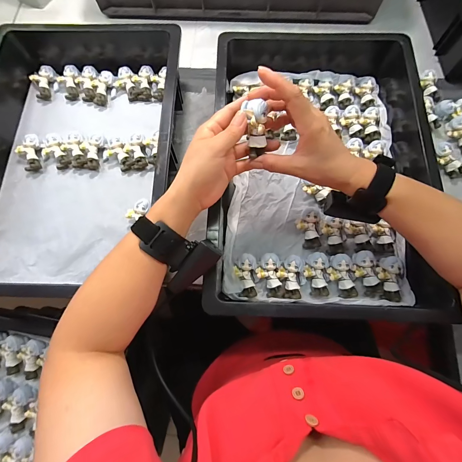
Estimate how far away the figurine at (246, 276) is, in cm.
38.3
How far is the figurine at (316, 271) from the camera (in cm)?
38.6
